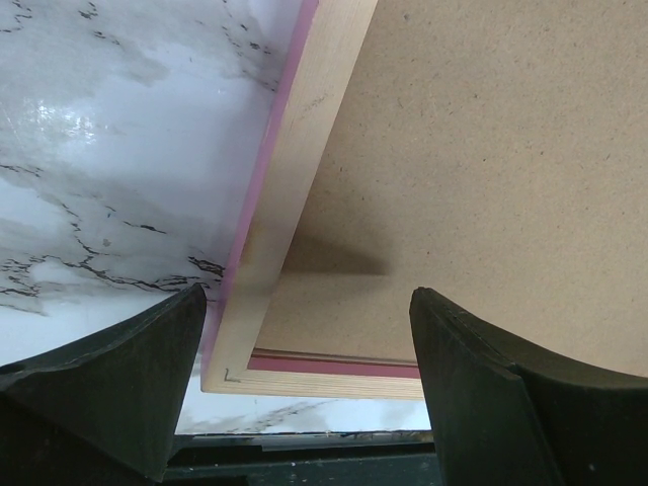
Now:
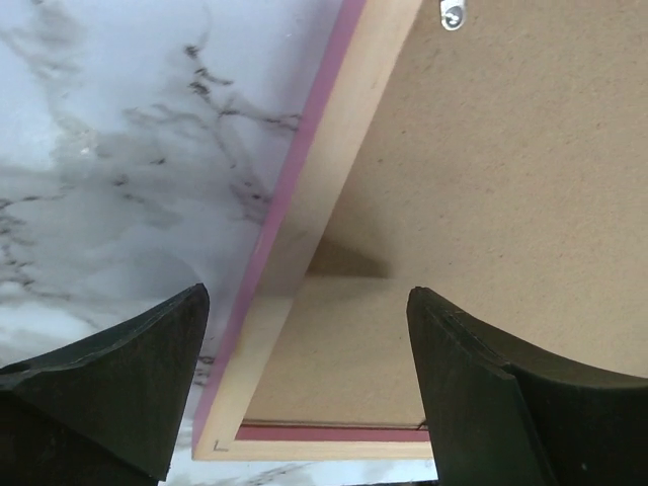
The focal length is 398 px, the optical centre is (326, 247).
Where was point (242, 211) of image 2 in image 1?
[238, 64]
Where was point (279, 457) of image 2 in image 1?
[290, 388]
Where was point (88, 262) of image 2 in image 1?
[58, 125]
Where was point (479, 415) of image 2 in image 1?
on the gripper
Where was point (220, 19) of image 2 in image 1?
out of view
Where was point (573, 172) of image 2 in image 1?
[629, 31]
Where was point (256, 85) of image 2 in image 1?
out of view
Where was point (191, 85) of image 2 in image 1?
out of view
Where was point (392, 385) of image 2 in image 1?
hidden
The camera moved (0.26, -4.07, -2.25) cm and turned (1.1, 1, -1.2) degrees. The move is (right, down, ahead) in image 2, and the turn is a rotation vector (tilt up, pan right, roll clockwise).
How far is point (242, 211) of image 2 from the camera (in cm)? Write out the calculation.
Match in image 1: (238, 64)
Lens distortion: small
Without the rotation = (238, 64) rotated by (-1.1, -1, 1.2) degrees = (235, 71)
Parallax in y = 71 − 211 = -140 px
Pixels from centre = 71 − 247 = -176 px
Depth = (focal length × move down − pixels from centre × move ahead) ÷ parallax = (398 × (-4.07) − (-176) × (-2.25)) ÷ (-140) = (-1619.86 − 396) ÷ (-140) = -2015.86 ÷ (-140) = 14.4 cm
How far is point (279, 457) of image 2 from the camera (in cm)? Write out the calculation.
Match in image 1: (290, 388)
Lens distortion: small
Without the rotation = (290, 388) rotated by (-1.1, -1, 1.2) degrees = (280, 396)
Parallax in y = 396 − 457 = -61 px
Pixels from centre = 396 − 247 = 149 px
Depth = (focal length × move down − pixels from centre × move ahead) ÷ parallax = (398 × (-4.07) − 149 × (-2.25)) ÷ (-61) = (-1619.86 − (-335.25)) ÷ (-61) = -1284.61 ÷ (-61) = 21.1 cm
